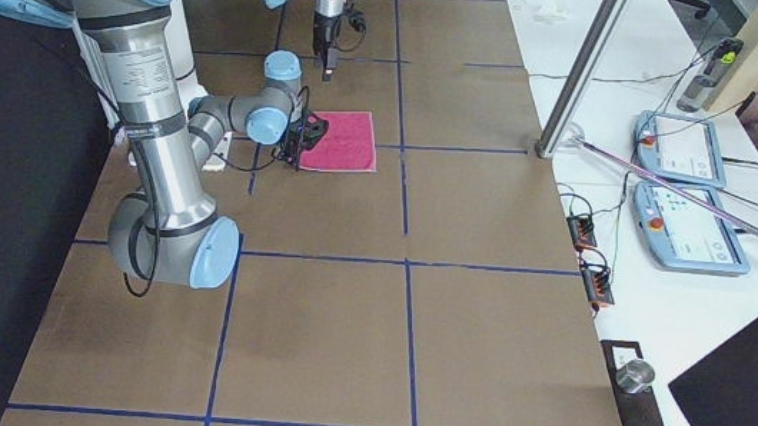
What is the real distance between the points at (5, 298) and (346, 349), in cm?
75.8
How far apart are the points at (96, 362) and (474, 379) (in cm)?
77.5
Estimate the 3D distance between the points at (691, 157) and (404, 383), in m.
1.518
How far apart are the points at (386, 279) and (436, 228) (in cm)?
20.3
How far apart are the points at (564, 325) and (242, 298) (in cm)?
70.7
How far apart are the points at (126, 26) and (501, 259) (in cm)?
95.3
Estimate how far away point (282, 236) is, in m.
1.282
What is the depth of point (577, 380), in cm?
106.9
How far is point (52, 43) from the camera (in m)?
1.249
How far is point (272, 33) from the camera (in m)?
1.786
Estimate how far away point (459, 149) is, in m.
1.463
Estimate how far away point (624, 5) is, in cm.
107.9
